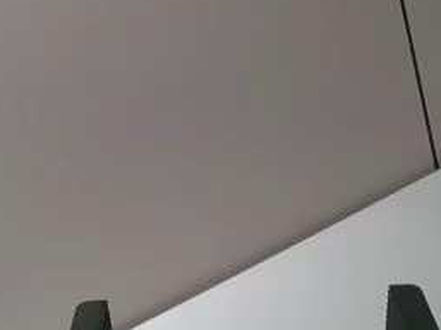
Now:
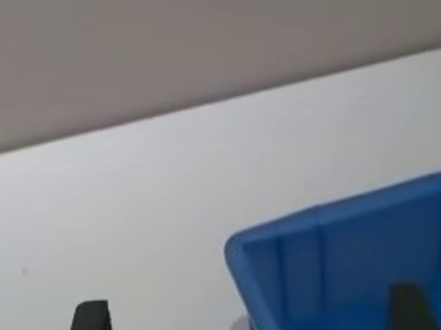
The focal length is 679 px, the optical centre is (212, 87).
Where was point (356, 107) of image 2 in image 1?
[283, 295]
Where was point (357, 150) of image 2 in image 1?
out of view
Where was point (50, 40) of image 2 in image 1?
out of view
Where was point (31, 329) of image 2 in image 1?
out of view
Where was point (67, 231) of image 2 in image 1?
out of view
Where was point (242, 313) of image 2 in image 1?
out of view
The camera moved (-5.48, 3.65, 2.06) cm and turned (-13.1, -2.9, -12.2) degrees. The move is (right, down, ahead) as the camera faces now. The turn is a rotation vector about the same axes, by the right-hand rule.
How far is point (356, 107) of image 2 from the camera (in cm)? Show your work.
In image 1: (283, 295)
Lens distortion: small
Corrected for the turn = (283, 295) rotated by (13.1, 2.9, 12.2) degrees = (286, 149)
Parallax in x = 286 - 356 = -70 px
Pixels from centre = 286 - 212 = 74 px
Depth = (focal length * move right - pixels from centre * move ahead) / parallax = (679 * (-5.48) - 74 * 2.06) / (-70) = (-3720.92 - 152.44) / (-70) = -3873.36 / (-70) = 55.3 cm
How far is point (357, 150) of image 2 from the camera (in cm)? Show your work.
In image 1: out of view, so can't triangulate
Estimated depth ~ 50.9 cm
